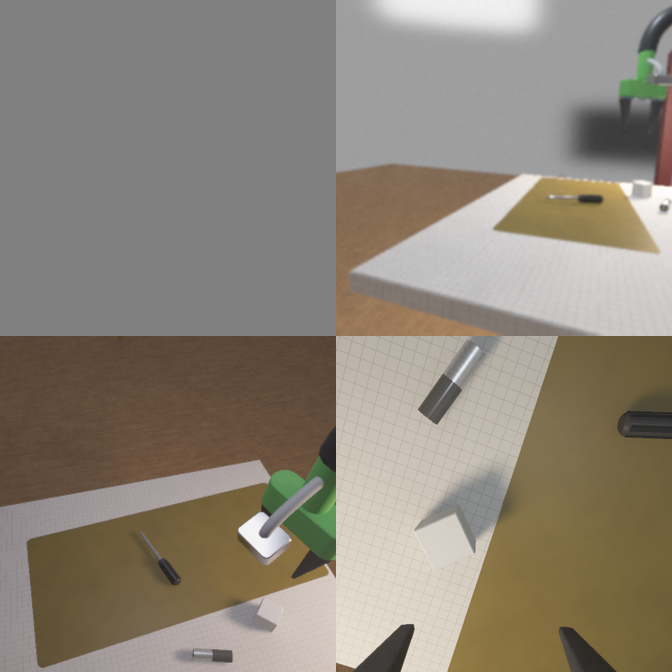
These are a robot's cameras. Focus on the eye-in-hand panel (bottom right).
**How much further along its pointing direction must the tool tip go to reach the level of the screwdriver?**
approximately 166mm

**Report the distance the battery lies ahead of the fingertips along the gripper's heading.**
approximately 162mm

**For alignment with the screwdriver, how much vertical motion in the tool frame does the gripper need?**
91mm up

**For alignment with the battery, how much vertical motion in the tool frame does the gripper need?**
126mm up

